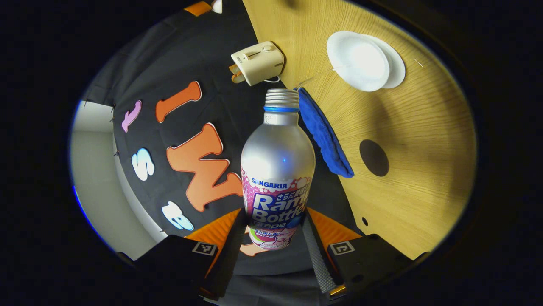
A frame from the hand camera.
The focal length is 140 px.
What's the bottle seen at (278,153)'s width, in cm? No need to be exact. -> 5
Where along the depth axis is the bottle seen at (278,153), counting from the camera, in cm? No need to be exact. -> 8
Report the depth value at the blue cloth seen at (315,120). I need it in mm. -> 353
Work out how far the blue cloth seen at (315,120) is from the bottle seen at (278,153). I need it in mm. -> 313
